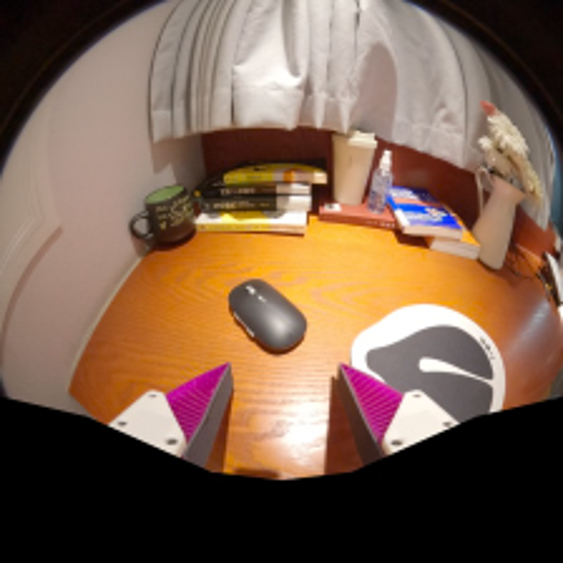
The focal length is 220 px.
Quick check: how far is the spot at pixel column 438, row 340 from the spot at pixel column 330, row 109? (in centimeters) 38.1
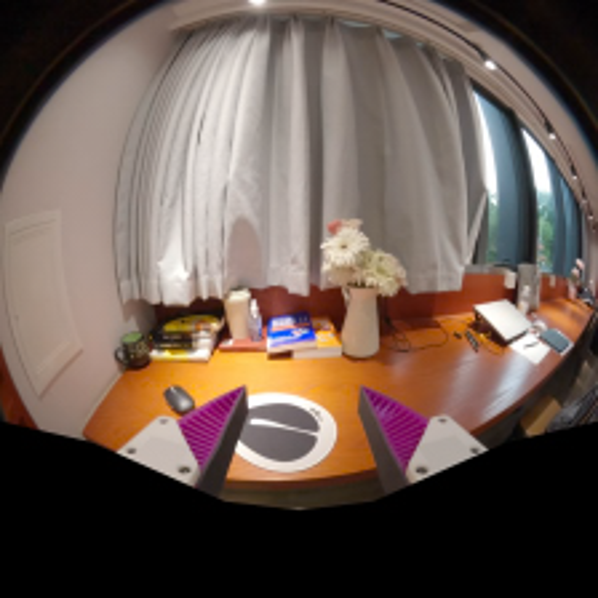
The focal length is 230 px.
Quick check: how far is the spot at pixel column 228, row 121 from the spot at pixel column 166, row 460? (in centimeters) 74.0
